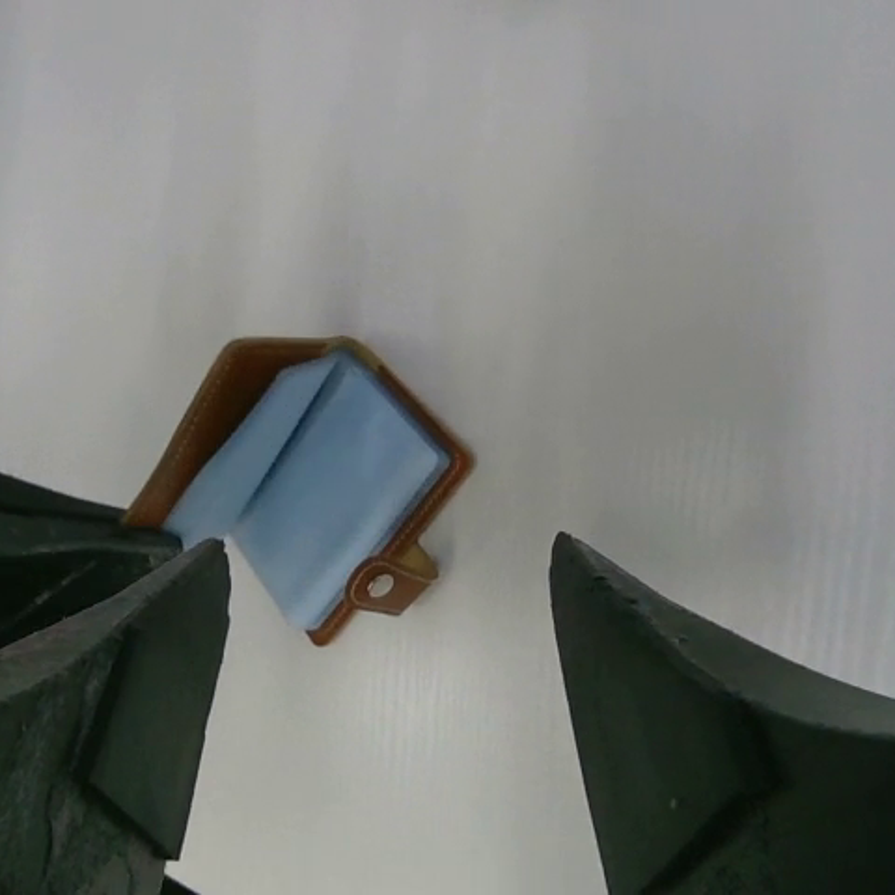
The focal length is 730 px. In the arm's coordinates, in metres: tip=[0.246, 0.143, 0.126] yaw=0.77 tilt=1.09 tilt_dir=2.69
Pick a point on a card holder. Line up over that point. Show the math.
Card holder: at (304, 455)
Where the gripper would land: (580, 547)
Offset right in the image ≈ -0.097 m
Offset up in the image ≈ 0.033 m
Image right, in the arm's axes = (cos(yaw), sin(yaw)) = (cos(0.77), sin(0.77)) = (0.718, 0.696)
Image up, in the arm's axes = (-sin(yaw), cos(yaw)) = (-0.696, 0.718)
Move = offset right × image right + offset up × image up = -0.097 × (0.718, 0.696) + 0.033 × (-0.696, 0.718) = (-0.093, -0.044) m
Goal = tip + move = (0.246, 0.143) + (-0.093, -0.044) = (0.153, 0.099) m
Distance to move = √((-0.093)² + (-0.044)²) = 0.103 m
Lined up already (within 0.02 m)? 0.103 ≥ 0.02, so no
